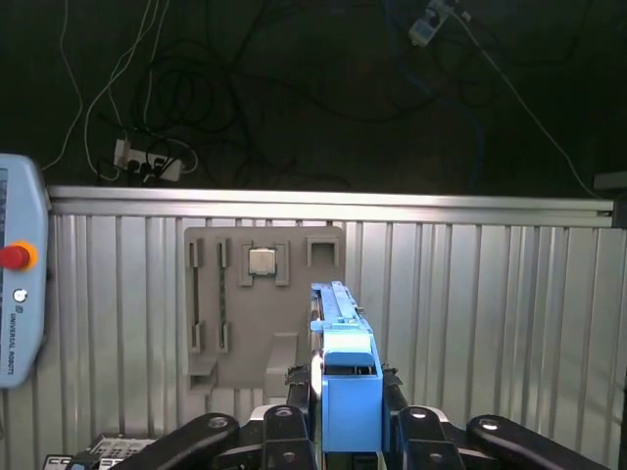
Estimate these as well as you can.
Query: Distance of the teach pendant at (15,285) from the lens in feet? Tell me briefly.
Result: Somewhere near 1.6 ft.
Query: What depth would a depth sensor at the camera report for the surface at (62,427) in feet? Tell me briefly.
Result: Depth: 1.7 ft.
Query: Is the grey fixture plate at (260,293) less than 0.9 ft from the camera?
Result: nope
